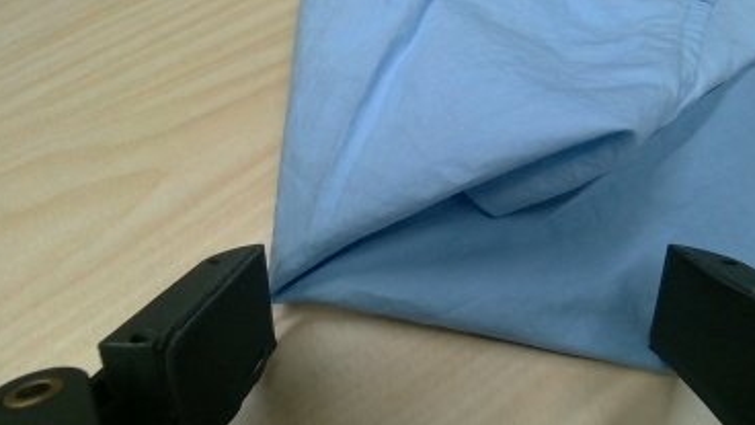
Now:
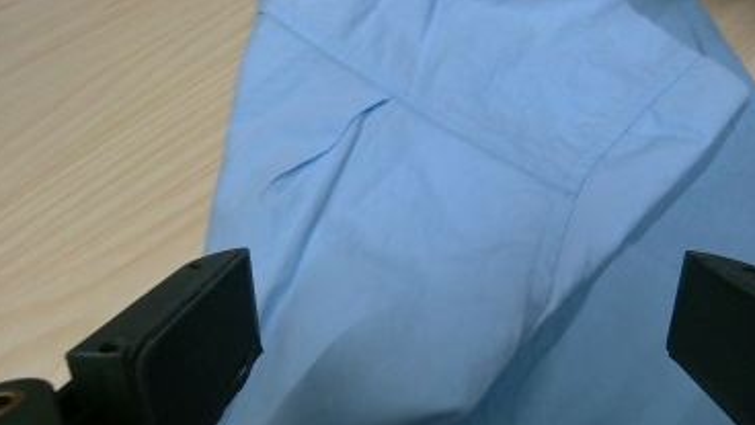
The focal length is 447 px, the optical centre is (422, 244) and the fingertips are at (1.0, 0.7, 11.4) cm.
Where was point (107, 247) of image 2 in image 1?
[180, 95]
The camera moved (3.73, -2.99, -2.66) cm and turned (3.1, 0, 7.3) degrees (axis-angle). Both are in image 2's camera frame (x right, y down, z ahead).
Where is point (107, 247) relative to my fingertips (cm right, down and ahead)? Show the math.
In image 1: (180, 95)
Lens distortion: small
With the camera's turn undone = (180, 95) rotated by (-3.1, 0, -7.3) degrees = (168, 153)
Disparity in y = 153 − 247 = -94 px
Pixels from centre = 153 − 244 = -91 px
Depth = (focal length × move down − pixels from centre × move ahead) ÷ disparity = (447 × (-2.99) − (-91) × (-2.66)) ÷ (-94) = (-1336.53 − 242.06) ÷ (-94) = -1578.59 ÷ (-94) = 16.8 cm
Right of the camera ≈ -12.0 cm
Down from the camera ≈ 0.1 cm
Offset = (right, down, depth) − fingertips = (-12.0, 0.1, 16.8) − (1.0, 0.7, 11.4) = (-13.0, -0.6, 5.4) cm
Between the fingers? no
